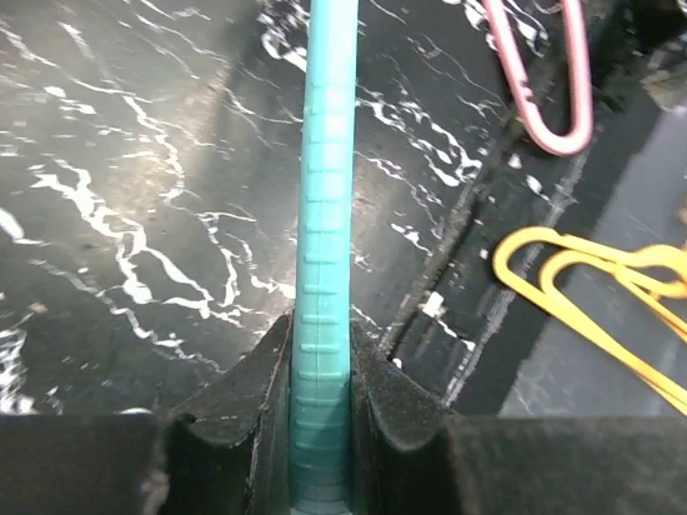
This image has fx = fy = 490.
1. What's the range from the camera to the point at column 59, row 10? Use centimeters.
Roughly 33.2 centimeters.
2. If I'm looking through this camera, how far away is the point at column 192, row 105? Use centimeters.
Roughly 36.2 centimeters.
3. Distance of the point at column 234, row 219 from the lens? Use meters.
Roughly 0.368 meters.
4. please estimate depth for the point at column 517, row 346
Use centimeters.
Roughly 45.7 centimeters.
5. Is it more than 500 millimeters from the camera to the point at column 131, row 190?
Nope.
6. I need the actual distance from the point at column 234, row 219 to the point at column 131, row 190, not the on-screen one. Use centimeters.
Roughly 7.5 centimeters.
